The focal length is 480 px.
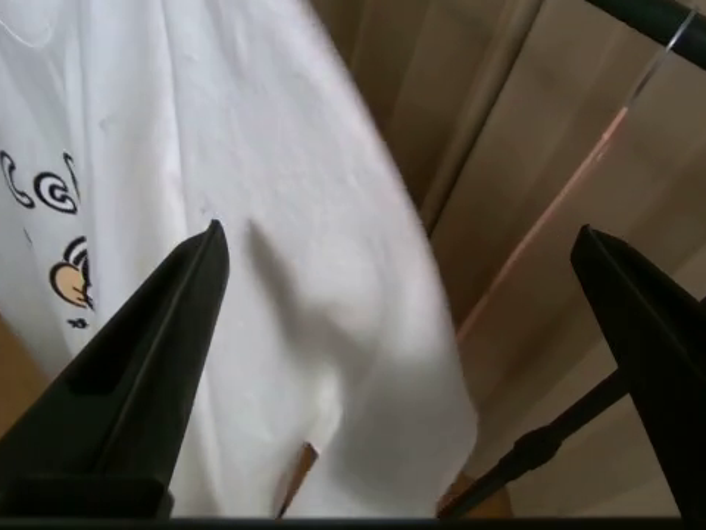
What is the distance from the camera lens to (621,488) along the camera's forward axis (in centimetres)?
95.3

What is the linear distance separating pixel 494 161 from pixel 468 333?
17.81 inches

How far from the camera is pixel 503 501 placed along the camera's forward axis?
121.9 cm

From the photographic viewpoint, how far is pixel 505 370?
1.10 m

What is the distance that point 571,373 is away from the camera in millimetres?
929

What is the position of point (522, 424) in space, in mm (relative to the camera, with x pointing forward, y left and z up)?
(1113, -406, -381)

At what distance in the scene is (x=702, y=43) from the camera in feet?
0.98

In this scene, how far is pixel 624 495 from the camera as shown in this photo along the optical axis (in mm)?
949

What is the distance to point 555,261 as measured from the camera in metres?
0.85

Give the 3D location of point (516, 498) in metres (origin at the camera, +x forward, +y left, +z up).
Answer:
(1.230, -0.434, -0.618)

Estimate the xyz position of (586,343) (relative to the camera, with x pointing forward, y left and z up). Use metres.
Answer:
(0.864, -0.434, -0.147)

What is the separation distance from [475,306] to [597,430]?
356 millimetres

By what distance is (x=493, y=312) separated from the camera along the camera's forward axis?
105.5cm

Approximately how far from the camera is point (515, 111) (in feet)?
2.58

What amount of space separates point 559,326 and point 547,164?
31.9 cm
